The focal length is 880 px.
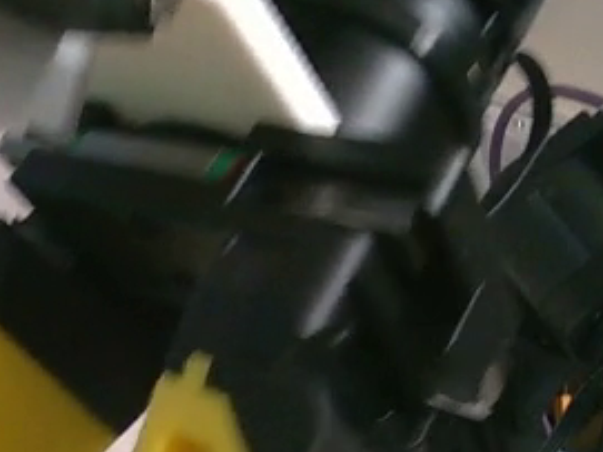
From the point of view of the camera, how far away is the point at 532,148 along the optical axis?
1.267ft

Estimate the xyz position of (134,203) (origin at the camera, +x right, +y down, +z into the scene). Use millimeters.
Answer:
(-26, -3, 133)

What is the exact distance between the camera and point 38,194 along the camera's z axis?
0.147 m

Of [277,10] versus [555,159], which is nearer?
[277,10]

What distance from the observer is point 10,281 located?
151 mm

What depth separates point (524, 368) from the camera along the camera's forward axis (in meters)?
0.406

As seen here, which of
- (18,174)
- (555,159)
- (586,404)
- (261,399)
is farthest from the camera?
(586,404)

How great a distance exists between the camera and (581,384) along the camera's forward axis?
426 mm

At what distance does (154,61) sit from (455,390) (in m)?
0.067

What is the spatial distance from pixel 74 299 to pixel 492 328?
0.077 metres

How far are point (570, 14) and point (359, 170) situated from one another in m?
0.596

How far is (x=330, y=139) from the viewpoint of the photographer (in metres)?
0.128

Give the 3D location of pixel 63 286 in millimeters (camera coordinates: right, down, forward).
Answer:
(-45, 11, 162)

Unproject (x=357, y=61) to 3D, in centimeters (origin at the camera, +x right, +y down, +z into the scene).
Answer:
(0.9, -2.8, 15.3)

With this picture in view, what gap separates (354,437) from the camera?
0.113 metres

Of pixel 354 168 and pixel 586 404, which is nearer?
pixel 354 168

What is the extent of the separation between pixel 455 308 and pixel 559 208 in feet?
0.814

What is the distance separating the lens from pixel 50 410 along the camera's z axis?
163 millimetres

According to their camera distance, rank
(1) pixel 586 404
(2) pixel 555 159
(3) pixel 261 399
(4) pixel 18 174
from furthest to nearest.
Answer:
(1) pixel 586 404 → (2) pixel 555 159 → (4) pixel 18 174 → (3) pixel 261 399

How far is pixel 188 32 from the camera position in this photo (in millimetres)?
121

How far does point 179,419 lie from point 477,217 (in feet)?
0.167

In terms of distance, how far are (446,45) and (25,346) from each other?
9.3 centimetres
